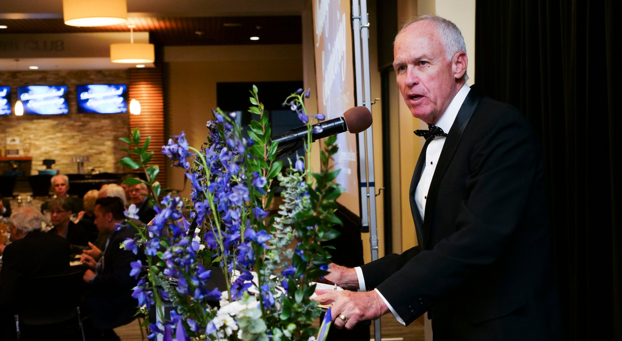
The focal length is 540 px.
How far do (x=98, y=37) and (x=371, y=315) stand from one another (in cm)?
1077

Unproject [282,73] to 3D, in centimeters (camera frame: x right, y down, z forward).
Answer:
(-69, -233, 1296)

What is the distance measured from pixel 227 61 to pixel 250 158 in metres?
12.5

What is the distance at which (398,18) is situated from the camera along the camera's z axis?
4980mm

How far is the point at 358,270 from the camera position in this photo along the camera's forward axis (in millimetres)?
1528

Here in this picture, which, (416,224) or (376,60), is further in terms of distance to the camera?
(376,60)

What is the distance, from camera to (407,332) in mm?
4887

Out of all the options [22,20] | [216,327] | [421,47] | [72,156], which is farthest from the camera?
[72,156]

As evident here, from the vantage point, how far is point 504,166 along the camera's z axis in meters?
1.30

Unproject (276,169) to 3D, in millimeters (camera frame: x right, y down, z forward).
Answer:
(-47, -2, 737)

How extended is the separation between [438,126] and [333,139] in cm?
105

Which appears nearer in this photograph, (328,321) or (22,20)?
(328,321)

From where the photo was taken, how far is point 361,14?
8.77ft

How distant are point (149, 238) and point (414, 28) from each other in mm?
926

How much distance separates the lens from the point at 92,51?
420 inches

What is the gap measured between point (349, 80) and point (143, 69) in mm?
9706

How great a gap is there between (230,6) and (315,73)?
281 cm

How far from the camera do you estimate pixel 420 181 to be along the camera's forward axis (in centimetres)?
167

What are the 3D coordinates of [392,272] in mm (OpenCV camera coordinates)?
(240, 303, 1599)

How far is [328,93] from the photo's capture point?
4.44 metres

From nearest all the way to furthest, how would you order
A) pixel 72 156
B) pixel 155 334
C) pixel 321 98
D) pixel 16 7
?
pixel 155 334, pixel 321 98, pixel 16 7, pixel 72 156

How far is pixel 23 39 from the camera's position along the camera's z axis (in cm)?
1061

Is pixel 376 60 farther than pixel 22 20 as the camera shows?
No
